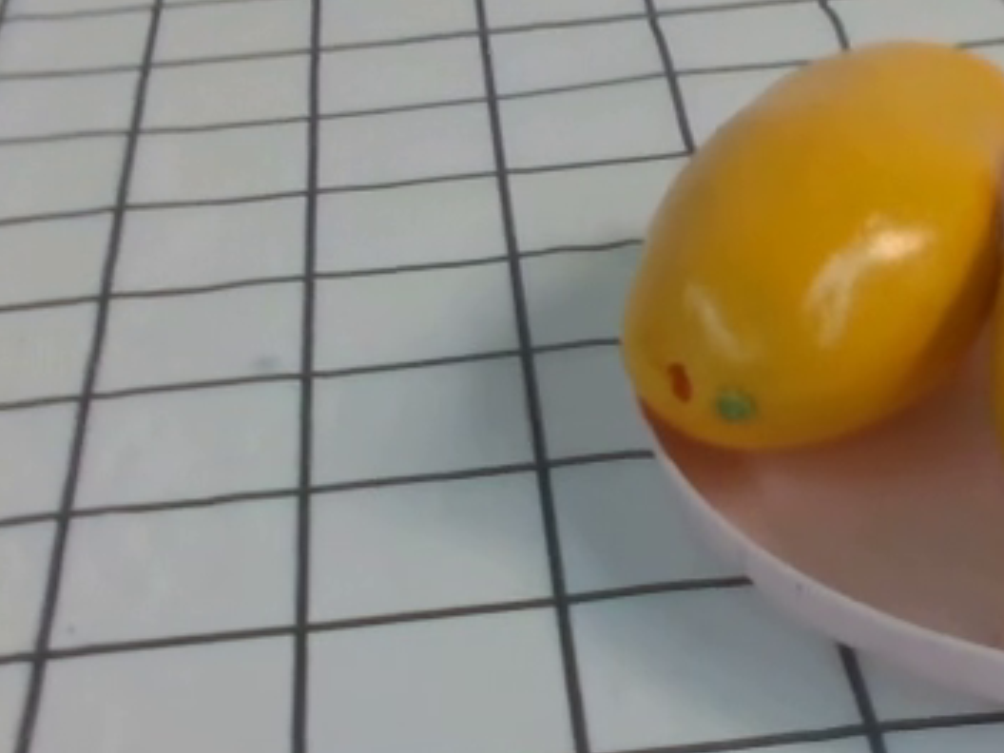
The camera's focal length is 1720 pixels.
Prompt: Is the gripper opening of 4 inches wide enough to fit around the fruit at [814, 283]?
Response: yes

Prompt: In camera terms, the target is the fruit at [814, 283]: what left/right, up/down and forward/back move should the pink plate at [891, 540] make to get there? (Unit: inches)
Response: left by 0.7, up by 1.7 and back by 0.8

